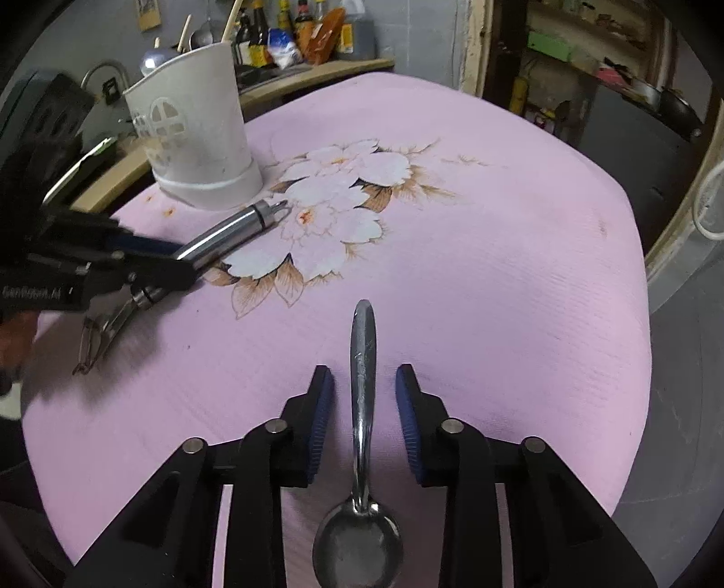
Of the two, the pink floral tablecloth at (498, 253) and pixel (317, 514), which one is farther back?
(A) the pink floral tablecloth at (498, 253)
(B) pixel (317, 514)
A
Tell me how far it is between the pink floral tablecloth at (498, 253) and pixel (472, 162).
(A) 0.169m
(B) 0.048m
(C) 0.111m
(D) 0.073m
C
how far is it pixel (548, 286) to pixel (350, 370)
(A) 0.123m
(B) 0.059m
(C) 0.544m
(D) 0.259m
A
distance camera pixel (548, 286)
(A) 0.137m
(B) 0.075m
A
